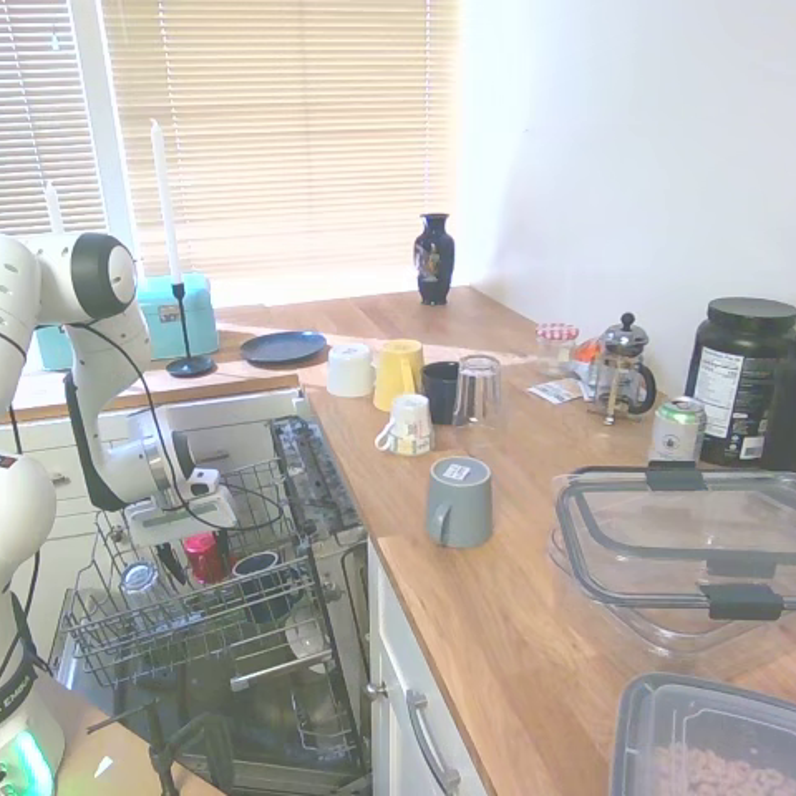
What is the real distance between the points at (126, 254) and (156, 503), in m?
0.535
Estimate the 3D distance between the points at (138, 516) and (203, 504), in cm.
12.3
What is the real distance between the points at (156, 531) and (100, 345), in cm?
44.5
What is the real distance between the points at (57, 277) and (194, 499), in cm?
54.1
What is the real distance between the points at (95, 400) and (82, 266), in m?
0.265
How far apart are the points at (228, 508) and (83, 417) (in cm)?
33.6
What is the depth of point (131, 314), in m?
0.898
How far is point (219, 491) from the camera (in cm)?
118.1
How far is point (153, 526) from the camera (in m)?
1.200
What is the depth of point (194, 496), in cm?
117.1
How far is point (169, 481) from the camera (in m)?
1.069
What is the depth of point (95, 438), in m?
0.991
